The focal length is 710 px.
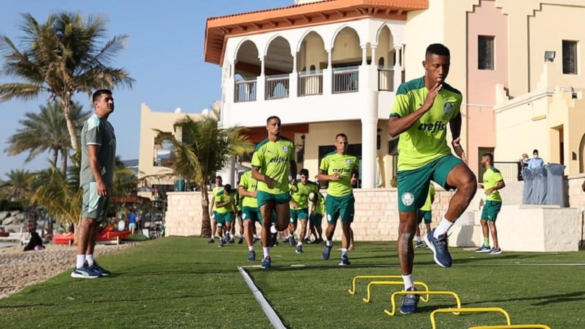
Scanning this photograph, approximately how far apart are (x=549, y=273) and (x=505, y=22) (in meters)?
23.9

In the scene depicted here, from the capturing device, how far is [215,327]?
4.85m

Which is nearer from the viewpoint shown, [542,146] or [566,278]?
[566,278]

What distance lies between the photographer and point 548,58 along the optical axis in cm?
3069

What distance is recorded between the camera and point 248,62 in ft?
126

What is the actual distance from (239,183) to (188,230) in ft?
55.2

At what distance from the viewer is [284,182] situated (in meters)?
10.1

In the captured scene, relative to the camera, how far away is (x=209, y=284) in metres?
7.68

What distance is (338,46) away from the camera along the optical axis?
113 feet

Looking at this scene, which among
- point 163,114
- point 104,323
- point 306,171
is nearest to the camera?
point 104,323

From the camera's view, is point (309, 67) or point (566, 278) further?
point (309, 67)

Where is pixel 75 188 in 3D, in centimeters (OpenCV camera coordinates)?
(-894, 100, 2931)

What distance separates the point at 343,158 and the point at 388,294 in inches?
195

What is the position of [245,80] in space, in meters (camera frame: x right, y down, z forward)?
(-2.22, -3.95, 33.66)

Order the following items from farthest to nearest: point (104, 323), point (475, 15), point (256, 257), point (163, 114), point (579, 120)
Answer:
point (163, 114), point (475, 15), point (579, 120), point (256, 257), point (104, 323)

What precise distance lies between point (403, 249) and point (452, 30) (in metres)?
25.7

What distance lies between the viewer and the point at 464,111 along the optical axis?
30328mm

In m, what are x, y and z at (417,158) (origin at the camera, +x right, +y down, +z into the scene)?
(1.06, -0.05, 6.04)

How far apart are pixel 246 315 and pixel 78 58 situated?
33.8 m

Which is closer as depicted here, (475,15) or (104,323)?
(104,323)

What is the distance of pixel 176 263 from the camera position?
1109cm

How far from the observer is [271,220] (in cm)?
996

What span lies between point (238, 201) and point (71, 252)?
6061mm
